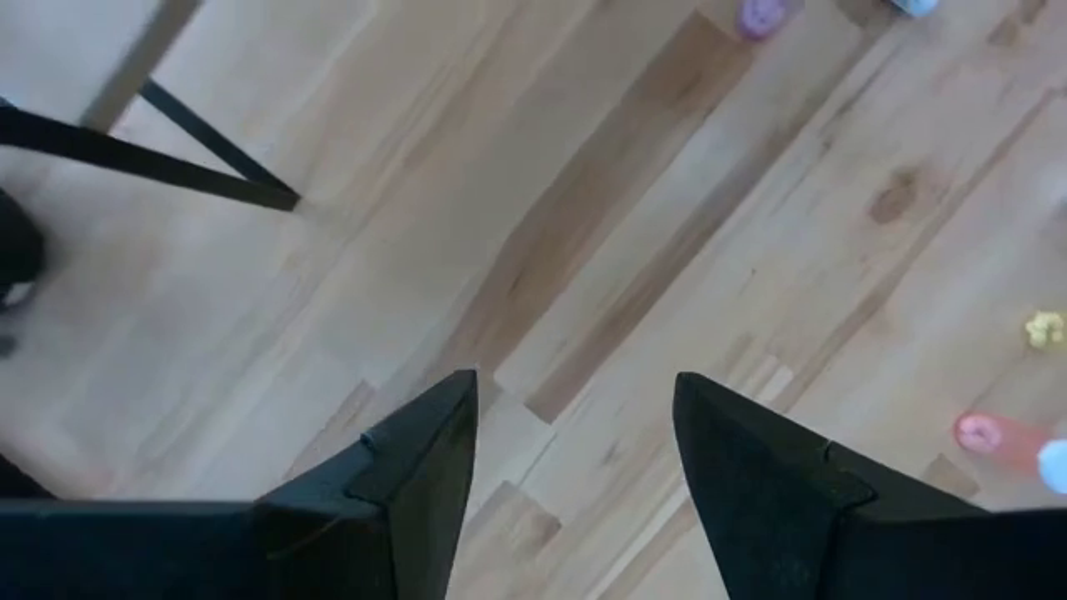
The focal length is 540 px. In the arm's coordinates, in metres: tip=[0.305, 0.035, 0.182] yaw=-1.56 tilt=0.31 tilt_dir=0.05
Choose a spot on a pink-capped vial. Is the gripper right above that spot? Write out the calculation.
Pink-capped vial: pixel (1017, 444)
Where the gripper would land: (561, 325)
Gap right in the picture ≈ 0.261 m
Gap up in the picture ≈ -0.071 m
Picture right, in the arm's axes = (cos(yaw), sin(yaw)) = (cos(-1.56), sin(-1.56)) = (0.011, -1.000)
Picture up, in the arm's axes = (-sin(yaw), cos(yaw)) = (1.000, 0.011)
Move = gap right × picture right + gap up × picture up = 0.261 × (0.011, -1.000) + (-0.071) × (1.000, 0.011) = (-0.068, -0.262) m
New position = tip + move = (0.305, 0.035) + (-0.068, -0.262) = (0.237, -0.227) m
Distance to move = √((-0.068)² + (-0.262)²) = 0.271 m
Lined up (within 0.02 m)? 0.271 ≥ 0.02, so no
